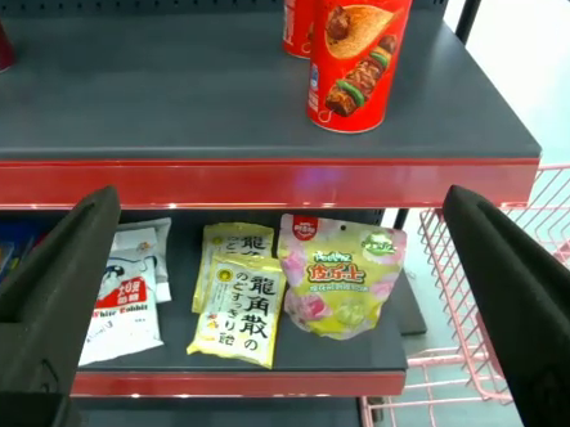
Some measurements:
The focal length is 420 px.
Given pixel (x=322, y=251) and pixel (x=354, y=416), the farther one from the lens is pixel (x=354, y=416).
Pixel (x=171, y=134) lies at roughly 13.4 inches from the camera.
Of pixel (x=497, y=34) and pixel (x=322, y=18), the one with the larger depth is pixel (x=497, y=34).
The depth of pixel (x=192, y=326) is 26.7 inches.
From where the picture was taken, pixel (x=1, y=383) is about 2.4 inches away.
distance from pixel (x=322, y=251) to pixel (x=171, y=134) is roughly 12.6 inches
